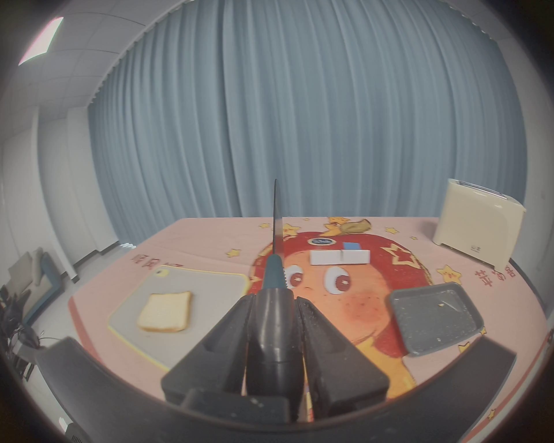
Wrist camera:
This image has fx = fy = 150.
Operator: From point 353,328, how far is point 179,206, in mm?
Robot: Straight line: 1543 millimeters.
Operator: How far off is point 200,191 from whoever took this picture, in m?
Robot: That's 1.153 meters.
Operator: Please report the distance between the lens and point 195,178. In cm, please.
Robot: Somewhere near 111.3 centimeters.
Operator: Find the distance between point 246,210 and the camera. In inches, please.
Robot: It's about 42.2 inches away.
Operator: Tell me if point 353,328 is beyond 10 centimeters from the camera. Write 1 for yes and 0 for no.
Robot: 1
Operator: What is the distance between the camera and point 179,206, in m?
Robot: Estimated at 1.270 meters.
